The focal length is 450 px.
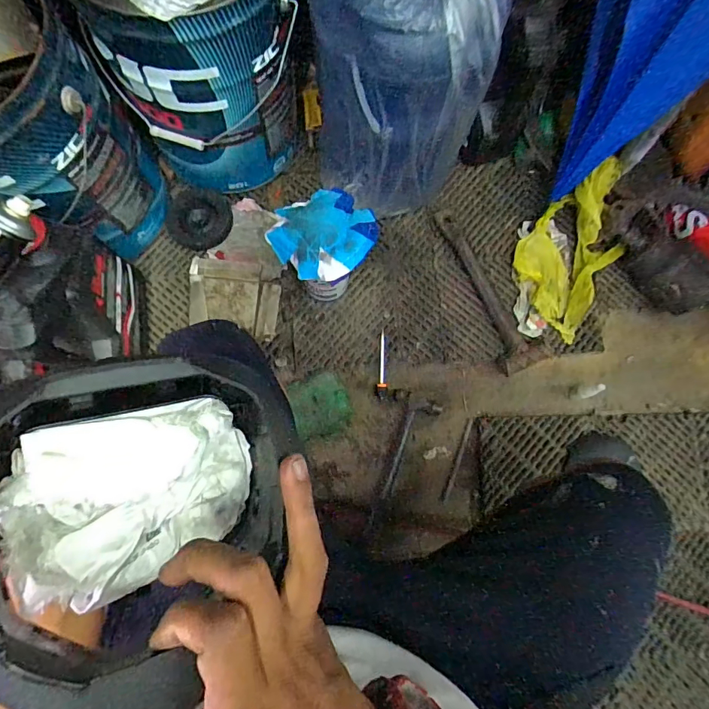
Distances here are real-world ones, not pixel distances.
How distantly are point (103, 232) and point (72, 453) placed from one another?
621 millimetres

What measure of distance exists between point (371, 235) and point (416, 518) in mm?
503

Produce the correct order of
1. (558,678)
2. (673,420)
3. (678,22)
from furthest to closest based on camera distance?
(673,420)
(558,678)
(678,22)

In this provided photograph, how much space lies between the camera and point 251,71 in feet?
2.047

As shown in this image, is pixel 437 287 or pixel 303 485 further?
pixel 437 287

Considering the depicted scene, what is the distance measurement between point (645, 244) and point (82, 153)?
0.932 metres

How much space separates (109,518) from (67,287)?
487 mm

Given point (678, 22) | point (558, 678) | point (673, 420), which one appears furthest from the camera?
point (673, 420)

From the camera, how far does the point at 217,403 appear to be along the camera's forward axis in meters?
0.264

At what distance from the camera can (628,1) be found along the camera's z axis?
608 millimetres

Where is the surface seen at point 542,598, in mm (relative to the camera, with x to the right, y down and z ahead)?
(330, 429, 788)

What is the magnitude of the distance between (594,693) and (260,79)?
1.095 m

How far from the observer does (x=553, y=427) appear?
2.702 feet

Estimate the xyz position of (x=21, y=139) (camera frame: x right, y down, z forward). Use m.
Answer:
(-0.401, -0.259, 0.540)

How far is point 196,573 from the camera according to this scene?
21.1cm

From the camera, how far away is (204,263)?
0.854m

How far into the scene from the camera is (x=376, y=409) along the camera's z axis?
0.832 m

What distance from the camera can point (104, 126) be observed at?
0.644 m

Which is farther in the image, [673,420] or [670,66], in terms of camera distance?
[673,420]

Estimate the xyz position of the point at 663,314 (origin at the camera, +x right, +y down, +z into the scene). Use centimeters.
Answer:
(58.1, -7.6, 84.2)

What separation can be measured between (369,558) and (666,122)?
2.954 ft

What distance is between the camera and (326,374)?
2.605ft

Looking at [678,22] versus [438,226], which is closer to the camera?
[678,22]
